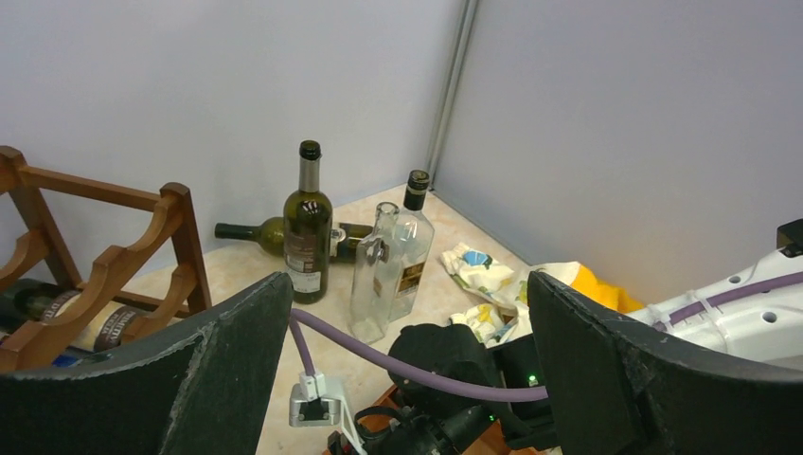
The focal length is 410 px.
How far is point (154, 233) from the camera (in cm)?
44.9
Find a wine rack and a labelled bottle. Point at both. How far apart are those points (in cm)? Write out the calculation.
Wine rack: pixel (37, 341), depth ≈ 31.9 cm
Labelled bottle: pixel (308, 206), depth ≈ 59.6 cm
Difference in the image plane ≈ 19.0 cm
Depth difference = 59.6 - 31.9 = 27.7 cm
Total distance = sqrt(difference in the image plane^2 + depth difference^2) = sqrt(19.0^2 + 27.7^2) = 33.6 cm
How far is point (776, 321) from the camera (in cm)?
27.5
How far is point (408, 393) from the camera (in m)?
0.31
